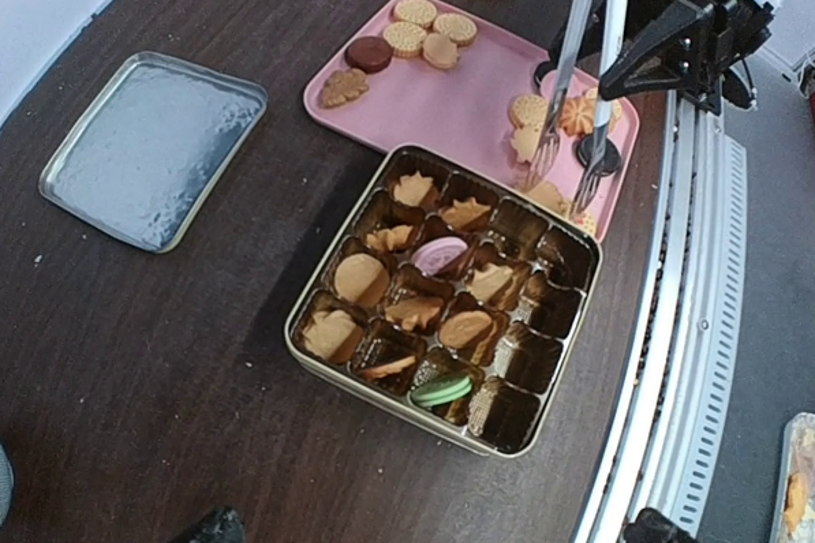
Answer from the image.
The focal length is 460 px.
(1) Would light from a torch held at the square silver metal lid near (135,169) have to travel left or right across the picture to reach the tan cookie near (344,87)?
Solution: right
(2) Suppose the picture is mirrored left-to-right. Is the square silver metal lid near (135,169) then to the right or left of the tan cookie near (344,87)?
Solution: right
